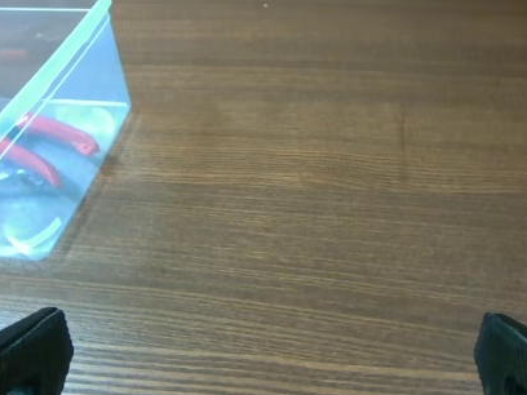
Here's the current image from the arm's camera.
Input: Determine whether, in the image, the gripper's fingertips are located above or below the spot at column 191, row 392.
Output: Above.
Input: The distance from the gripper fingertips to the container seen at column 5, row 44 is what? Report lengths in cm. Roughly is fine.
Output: 37 cm.
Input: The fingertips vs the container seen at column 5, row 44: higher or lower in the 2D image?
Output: Lower.
